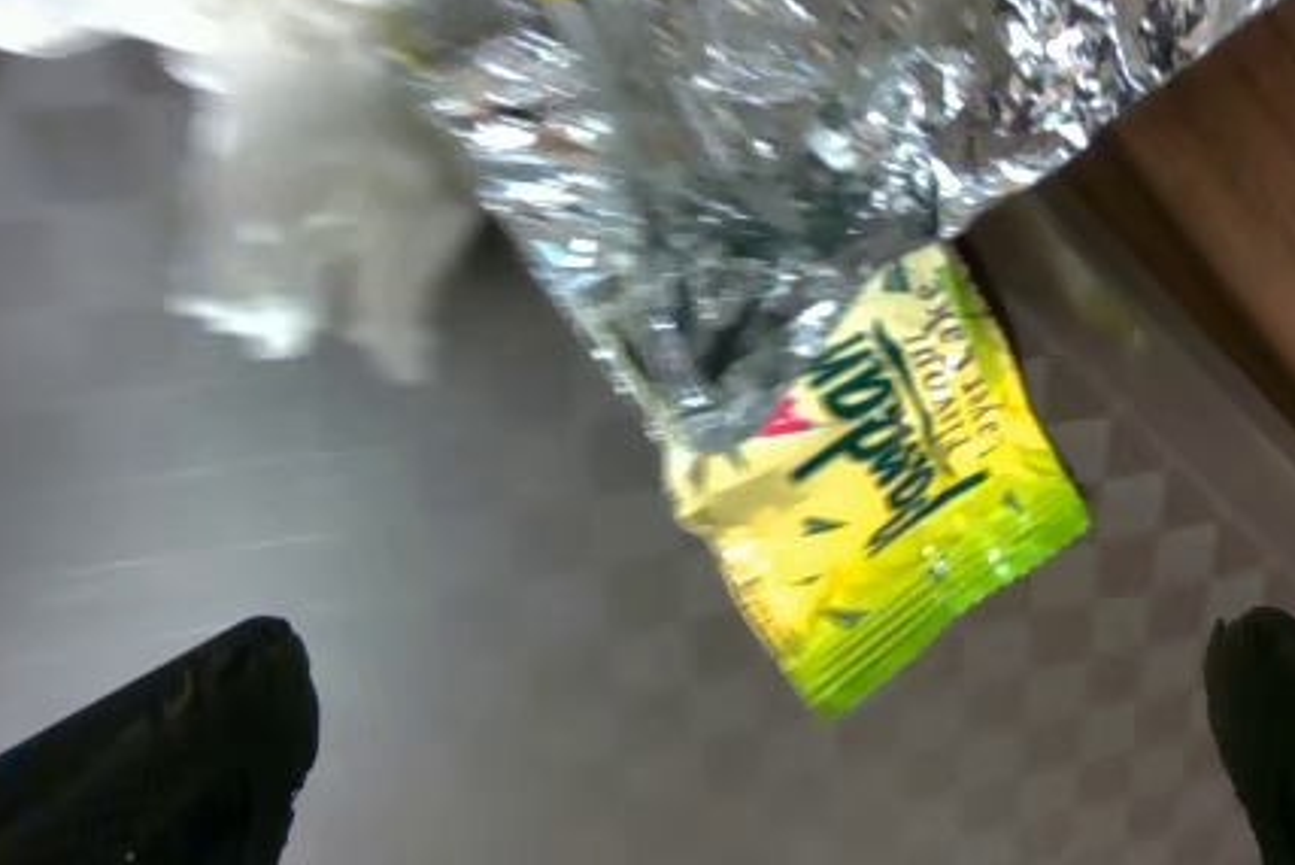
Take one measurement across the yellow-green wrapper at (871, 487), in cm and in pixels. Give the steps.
Actual size ≈ 5.4 cm
Endpoints: (732, 593), (1017, 376)
Apparent size = √((1017 − 732)² + (593 − 376)²) = 358 px
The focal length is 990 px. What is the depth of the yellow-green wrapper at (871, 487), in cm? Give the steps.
Depth = focal length × actual size / apparent size = 990 × 5.4 / 358 = 14.9 cm
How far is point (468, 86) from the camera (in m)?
0.094
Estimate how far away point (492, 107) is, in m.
0.096
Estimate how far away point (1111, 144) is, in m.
0.152
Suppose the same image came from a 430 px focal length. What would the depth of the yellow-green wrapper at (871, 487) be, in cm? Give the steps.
Depth = focal length × actual size / apparent size = 430 × 5.4 / 358 = 6.5 cm
